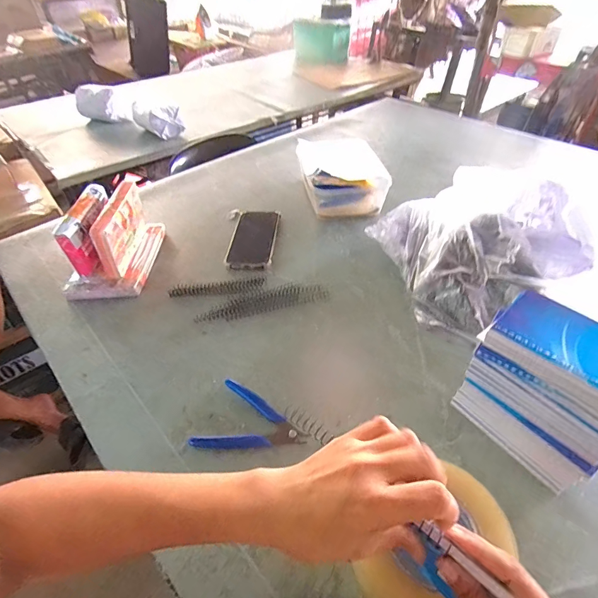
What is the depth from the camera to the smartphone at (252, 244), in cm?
70.7
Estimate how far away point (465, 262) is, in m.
0.51
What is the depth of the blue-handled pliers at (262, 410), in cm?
44.3
